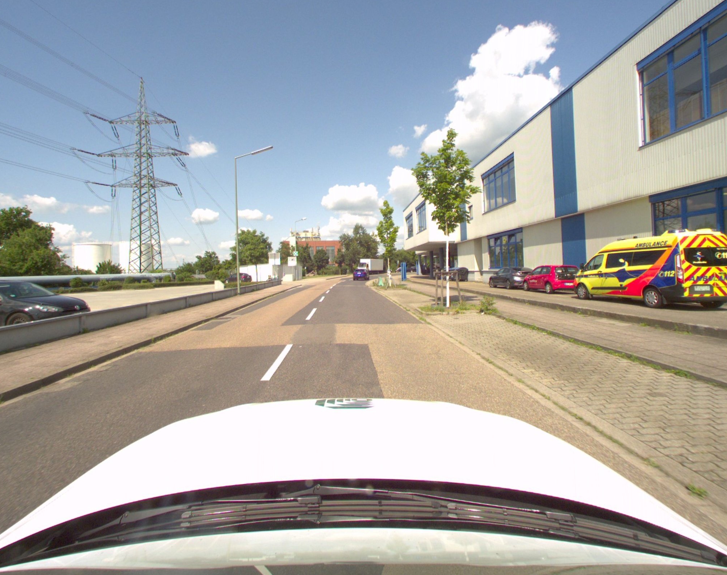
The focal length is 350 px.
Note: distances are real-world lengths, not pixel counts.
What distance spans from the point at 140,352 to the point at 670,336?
971 cm

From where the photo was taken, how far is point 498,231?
28171mm

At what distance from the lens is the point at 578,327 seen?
7.94 meters

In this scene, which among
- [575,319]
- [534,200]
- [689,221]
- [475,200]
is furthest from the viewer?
[475,200]

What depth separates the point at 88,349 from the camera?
6.28 metres

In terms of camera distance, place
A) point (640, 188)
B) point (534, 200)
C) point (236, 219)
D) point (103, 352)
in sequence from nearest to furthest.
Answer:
point (103, 352), point (640, 188), point (236, 219), point (534, 200)

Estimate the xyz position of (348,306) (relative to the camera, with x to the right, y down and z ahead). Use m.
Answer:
(-0.64, 0.73, 13.74)

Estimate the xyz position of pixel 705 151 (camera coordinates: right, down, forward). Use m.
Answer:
(11.19, -4.45, 12.14)

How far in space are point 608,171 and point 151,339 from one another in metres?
19.2

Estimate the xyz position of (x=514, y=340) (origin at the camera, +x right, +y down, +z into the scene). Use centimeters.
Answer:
(296, 101, 725)

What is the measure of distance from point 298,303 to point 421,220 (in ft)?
103

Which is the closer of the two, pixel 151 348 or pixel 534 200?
pixel 151 348

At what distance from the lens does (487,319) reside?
9.98 meters

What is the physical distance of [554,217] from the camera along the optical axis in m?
20.7

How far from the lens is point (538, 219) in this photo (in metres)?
22.4

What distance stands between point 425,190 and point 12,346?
11.8 meters

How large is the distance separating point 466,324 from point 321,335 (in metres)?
4.01

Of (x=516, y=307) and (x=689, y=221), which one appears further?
(x=689, y=221)

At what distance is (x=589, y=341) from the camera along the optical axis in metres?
6.67

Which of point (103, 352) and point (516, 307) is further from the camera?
point (516, 307)

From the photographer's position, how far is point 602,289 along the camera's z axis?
14.1 m

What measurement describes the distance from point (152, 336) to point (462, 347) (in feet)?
23.1

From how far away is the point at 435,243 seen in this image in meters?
39.6
